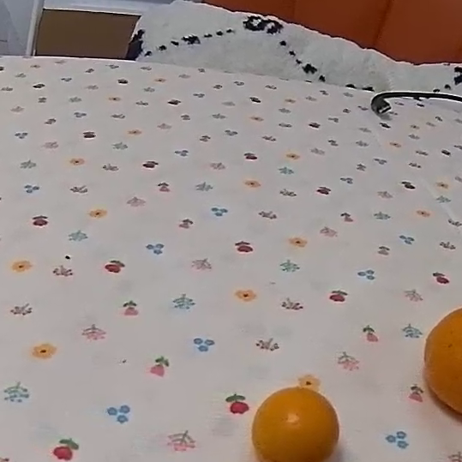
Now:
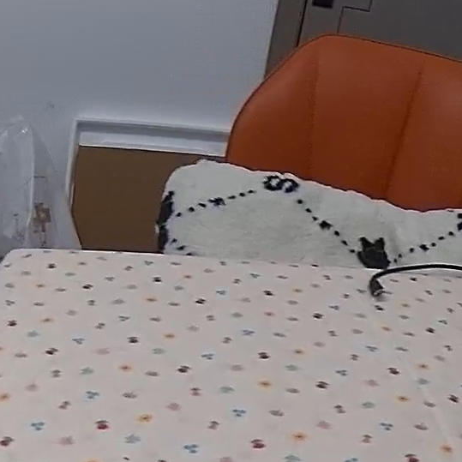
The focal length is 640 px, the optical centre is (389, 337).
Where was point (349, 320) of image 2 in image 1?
[351, 132]
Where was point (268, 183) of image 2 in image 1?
[249, 24]
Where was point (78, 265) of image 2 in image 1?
[30, 67]
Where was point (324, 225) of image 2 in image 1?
[308, 68]
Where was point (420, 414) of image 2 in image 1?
[445, 232]
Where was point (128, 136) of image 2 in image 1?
[95, 0]
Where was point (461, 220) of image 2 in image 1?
[458, 74]
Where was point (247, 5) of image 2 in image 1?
out of view
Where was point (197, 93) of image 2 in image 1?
out of view
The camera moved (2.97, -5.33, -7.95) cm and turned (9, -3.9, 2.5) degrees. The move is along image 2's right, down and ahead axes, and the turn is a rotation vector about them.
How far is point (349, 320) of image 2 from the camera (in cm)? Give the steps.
Same point in image 1: (351, 132)
Lens distortion: too large to triangulate
Estimated depth ~ 48.7 cm
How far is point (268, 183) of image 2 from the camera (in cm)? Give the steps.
Same point in image 1: (249, 24)
Lens distortion: too large to triangulate
Estimated depth ~ 85.5 cm
